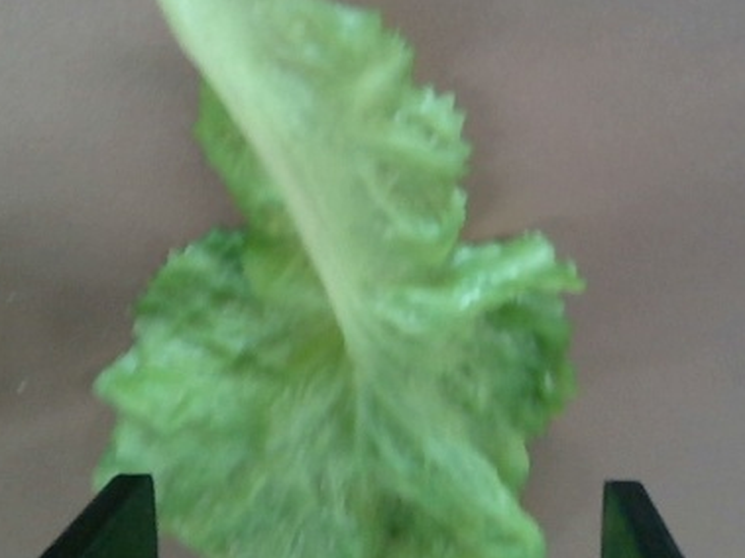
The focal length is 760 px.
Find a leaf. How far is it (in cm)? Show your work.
Location: (343, 411)
Opposite edges: (161, 267), (563, 310)
Apparent size = √((563 - 161)² + (310 - 267)²) = 404 px
Actual size ≈ 9.8 cm
Depth = focal length · actual size / apparent size = 760 · 9.8 / 404 = 18.4 cm
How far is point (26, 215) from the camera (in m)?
0.172
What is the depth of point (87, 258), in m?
0.177
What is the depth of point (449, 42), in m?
0.171
